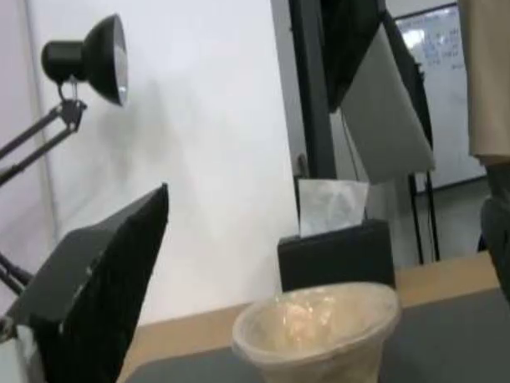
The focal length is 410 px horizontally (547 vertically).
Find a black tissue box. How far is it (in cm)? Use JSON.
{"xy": [355, 254], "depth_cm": 69.4}
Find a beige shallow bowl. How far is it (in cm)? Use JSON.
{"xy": [316, 380], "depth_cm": 28.4}
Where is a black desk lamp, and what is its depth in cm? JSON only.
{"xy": [95, 60], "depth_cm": 70.3}
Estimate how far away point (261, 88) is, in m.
0.90
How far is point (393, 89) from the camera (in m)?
1.91
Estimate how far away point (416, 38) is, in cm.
279.6
